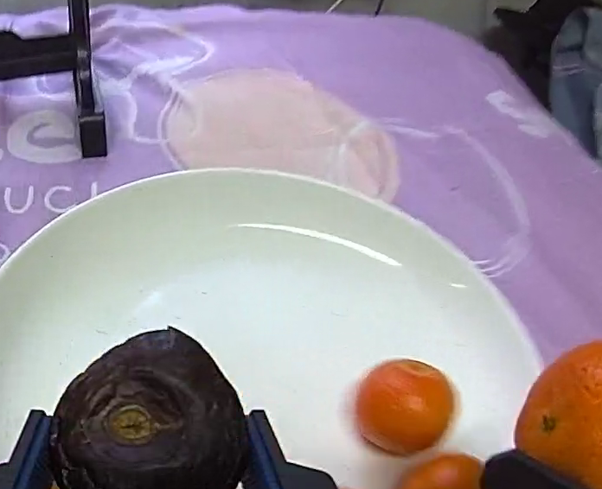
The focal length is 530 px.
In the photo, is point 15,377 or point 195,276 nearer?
point 15,377

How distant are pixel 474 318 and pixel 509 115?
276mm

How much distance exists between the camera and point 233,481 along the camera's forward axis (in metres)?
0.105

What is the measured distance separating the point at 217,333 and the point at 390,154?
0.193m

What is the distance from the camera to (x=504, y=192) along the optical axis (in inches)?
14.65

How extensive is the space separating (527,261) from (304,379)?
0.600ft

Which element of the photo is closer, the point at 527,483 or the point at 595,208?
the point at 527,483

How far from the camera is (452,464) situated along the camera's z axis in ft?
0.595

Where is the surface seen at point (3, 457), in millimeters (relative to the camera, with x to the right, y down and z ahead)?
(-105, 78, 159)

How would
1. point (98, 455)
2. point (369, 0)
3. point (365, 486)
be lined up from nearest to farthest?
point (98, 455), point (365, 486), point (369, 0)

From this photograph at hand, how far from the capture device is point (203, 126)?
35.3cm

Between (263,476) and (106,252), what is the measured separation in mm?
169

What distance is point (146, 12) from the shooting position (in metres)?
0.467

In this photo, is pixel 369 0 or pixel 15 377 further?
pixel 369 0

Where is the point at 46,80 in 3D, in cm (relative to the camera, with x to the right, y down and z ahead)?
(-19.3, -13.5, 37.2)

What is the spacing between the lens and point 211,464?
0.334ft

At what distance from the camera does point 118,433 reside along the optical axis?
0.324ft

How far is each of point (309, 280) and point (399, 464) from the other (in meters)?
0.102

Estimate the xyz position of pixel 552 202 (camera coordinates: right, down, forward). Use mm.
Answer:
(200, -36, 384)

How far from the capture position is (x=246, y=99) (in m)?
0.380

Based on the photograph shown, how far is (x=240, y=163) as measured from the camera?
1.101 feet

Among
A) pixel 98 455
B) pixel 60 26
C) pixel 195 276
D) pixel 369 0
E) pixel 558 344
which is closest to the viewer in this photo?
pixel 98 455

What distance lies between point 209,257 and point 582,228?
291mm
